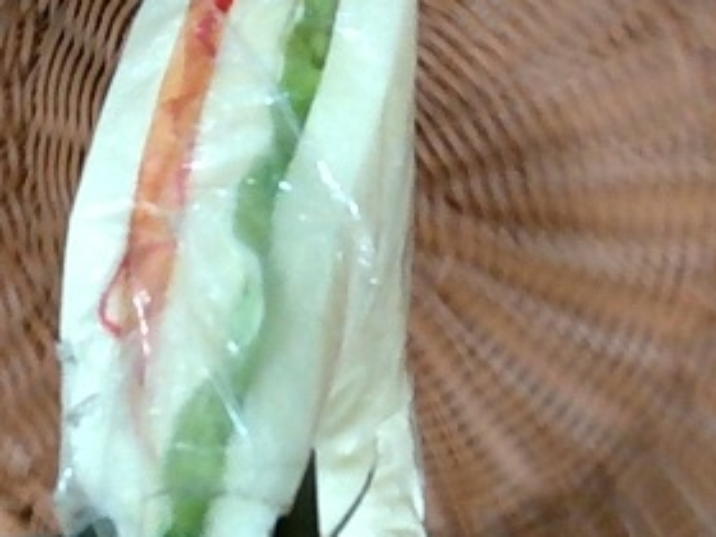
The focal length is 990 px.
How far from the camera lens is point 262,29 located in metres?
0.167

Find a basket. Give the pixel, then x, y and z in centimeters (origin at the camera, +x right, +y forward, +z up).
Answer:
[668,136], at (7.9, 25.7, 3.4)

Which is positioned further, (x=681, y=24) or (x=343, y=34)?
(x=681, y=24)

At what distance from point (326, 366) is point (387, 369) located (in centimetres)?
1.5

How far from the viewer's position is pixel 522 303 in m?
0.280

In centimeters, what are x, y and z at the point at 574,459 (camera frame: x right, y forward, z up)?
(6.1, 29.2, -5.3)

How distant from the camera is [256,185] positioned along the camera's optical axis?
0.151 m

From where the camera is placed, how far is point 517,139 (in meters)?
0.268

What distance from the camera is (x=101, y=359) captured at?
143mm

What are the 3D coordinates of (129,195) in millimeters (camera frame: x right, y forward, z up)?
(-36, 152, 11)

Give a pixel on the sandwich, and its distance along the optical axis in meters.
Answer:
[246, 315], 0.142 meters

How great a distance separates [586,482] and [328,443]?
16.0 centimetres

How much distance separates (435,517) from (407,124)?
167mm

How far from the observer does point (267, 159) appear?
0.504ft

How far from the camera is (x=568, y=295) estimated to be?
276mm

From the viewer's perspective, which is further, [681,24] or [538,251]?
[538,251]

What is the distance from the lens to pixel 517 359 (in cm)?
28.6

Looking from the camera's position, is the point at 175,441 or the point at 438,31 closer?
the point at 175,441

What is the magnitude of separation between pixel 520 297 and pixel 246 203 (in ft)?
0.477
